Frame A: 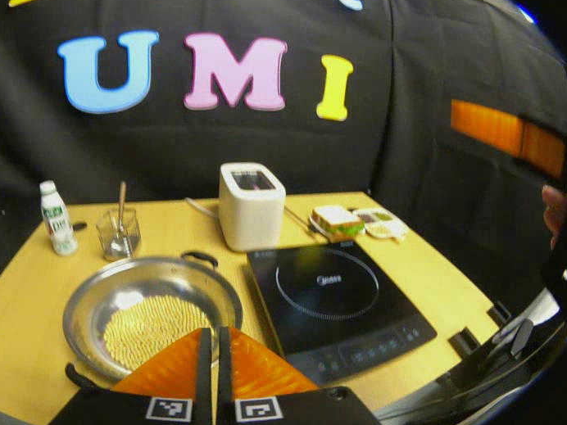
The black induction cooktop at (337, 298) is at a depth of 429 millimeters.
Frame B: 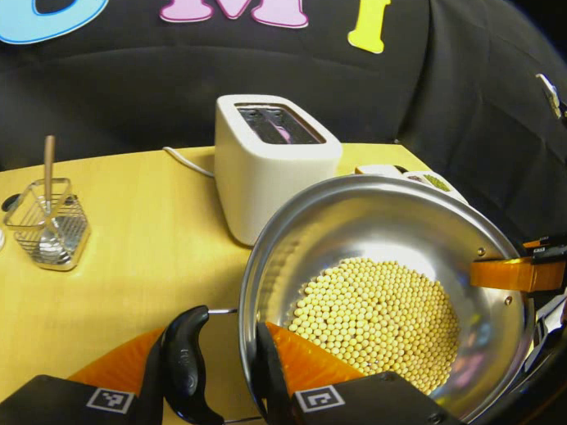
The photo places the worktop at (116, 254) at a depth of 305 millimeters.
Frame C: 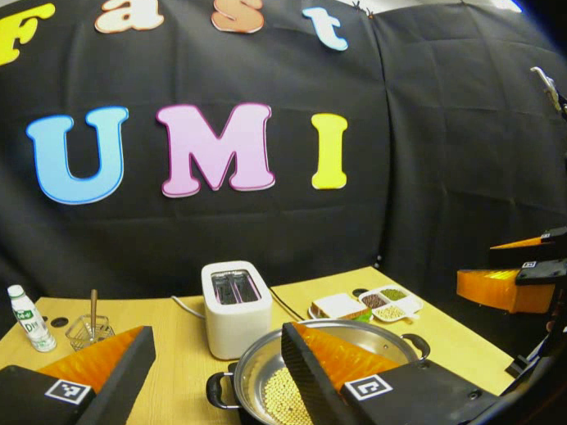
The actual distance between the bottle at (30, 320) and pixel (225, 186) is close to 694 millimeters.
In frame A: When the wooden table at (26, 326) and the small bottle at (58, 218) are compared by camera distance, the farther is the small bottle.
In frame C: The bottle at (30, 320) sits 312 millimeters from the camera.
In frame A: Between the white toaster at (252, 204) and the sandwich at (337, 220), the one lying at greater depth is the sandwich.
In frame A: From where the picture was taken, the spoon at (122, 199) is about 544 millimeters away.
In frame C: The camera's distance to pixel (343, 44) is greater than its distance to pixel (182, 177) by 151 millimeters.
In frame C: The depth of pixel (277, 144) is 858 millimeters.
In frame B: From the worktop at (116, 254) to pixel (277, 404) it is 328 millimeters.
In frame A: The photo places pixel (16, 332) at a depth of 232 millimeters.
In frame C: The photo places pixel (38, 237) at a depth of 555 millimeters.
